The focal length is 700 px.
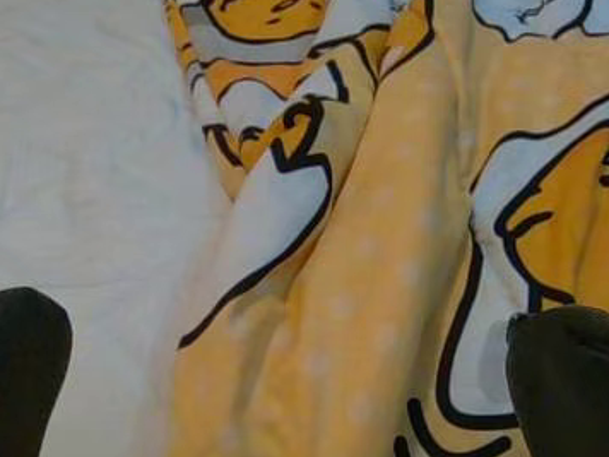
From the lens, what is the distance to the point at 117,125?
1.541ft

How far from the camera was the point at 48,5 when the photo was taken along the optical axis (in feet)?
2.130

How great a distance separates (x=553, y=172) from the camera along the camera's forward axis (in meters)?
0.369

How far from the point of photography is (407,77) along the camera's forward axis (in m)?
0.378

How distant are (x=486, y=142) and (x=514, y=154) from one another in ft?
0.063

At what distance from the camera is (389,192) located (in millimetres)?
318

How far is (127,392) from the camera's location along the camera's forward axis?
1.036 ft

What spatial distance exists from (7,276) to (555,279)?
10.83 inches

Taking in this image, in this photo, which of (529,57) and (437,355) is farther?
(529,57)

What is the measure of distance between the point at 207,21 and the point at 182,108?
0.381 ft

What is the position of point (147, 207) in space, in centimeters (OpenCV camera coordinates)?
(-9.0, -1.1, 39.8)

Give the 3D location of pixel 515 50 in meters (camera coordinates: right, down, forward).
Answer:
(0.133, -0.112, 0.468)

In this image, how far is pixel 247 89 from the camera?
1.464 ft

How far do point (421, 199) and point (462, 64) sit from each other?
0.428 ft

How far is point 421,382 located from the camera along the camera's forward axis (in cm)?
30.0

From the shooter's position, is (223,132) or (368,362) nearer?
(368,362)

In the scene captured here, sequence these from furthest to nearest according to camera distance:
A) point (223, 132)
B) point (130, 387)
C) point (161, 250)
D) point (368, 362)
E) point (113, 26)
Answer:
point (113, 26), point (223, 132), point (161, 250), point (130, 387), point (368, 362)

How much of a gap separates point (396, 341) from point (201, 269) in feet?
0.404

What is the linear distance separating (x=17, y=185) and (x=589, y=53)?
365 millimetres

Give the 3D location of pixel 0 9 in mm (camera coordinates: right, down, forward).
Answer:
(-290, -209, 656)

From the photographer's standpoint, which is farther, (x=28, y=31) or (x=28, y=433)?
(x=28, y=31)

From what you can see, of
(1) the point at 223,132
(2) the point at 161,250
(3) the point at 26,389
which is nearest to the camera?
(3) the point at 26,389

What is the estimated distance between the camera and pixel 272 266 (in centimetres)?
29.9
